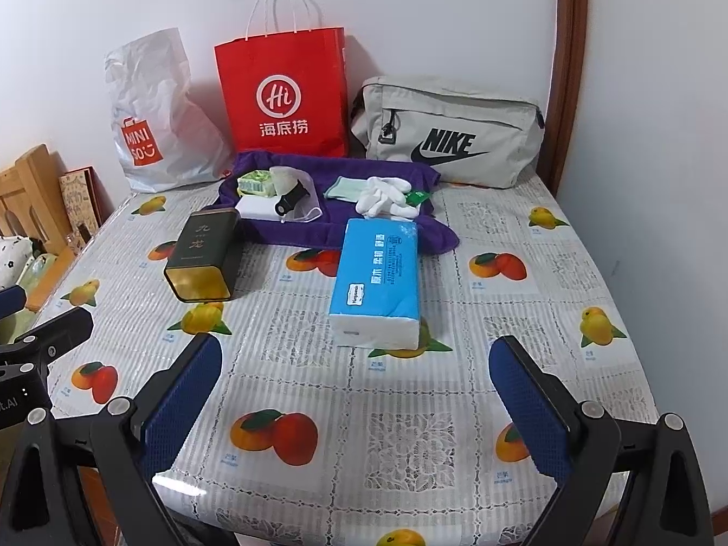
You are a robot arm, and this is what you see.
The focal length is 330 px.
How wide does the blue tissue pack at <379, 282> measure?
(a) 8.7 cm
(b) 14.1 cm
a
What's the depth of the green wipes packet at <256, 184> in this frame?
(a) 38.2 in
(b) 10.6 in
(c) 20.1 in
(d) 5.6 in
c
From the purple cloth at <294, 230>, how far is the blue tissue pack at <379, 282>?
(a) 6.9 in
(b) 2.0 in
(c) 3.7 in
a
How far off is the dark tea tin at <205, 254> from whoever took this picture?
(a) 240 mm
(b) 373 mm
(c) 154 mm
b
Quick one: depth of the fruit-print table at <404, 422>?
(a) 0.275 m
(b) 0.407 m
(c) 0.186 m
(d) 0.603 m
a
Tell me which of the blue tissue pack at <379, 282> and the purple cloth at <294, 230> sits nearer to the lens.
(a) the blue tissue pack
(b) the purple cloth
a
